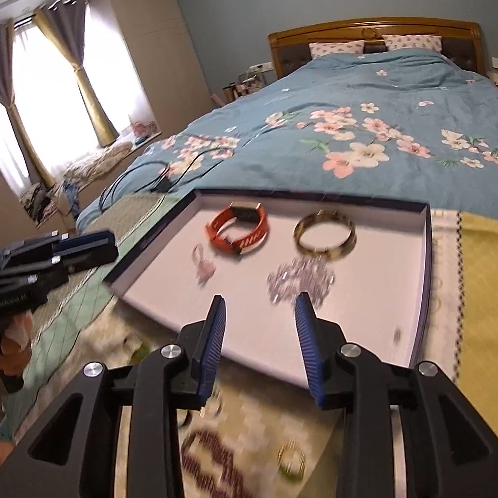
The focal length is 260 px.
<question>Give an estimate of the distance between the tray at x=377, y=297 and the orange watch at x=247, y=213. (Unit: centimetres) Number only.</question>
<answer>17.1</answer>
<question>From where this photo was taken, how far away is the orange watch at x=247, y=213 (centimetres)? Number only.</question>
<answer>29.9</answer>
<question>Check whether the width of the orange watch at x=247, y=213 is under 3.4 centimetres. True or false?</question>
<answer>False</answer>
